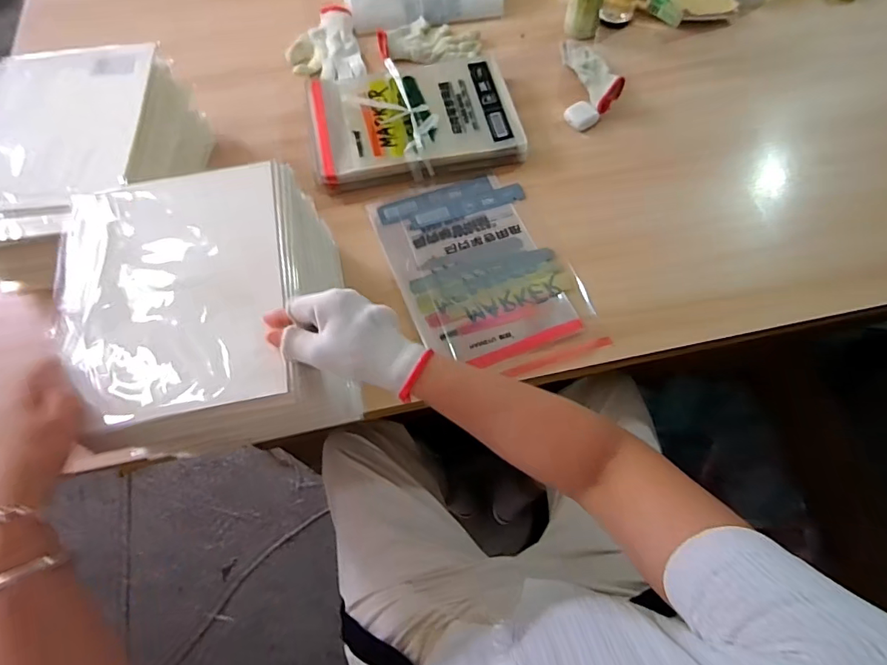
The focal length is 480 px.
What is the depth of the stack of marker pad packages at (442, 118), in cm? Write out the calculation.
Endpoints: (313, 136), (516, 108)
Physical size ≈ 34.2 cm
Apparent size = √((516 - 313)² + (136 - 108)²) = 205 px
Distance from the camera = focal length × physical size / apparent size = 480 × 34.2 / 205 = 80.1 cm
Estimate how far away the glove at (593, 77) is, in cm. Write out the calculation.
Endpoints: (562, 43), (618, 97)
Physical size ≈ 13.9 cm
Apparent size = √((618 - 562)² + (97 - 43)²) = 78 px
Distance from the camera = focal length × physical size / apparent size = 480 × 13.9 / 78 = 85.5 cm
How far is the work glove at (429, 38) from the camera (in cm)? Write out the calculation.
Endpoints: (378, 48), (479, 33)
Physical size ≈ 19.1 cm
Apparent size = √((479 - 378)² + (48 - 33)²) = 102 px
Distance from the camera = focal length × physical size / apparent size = 480 × 19.1 / 102 = 89.9 cm
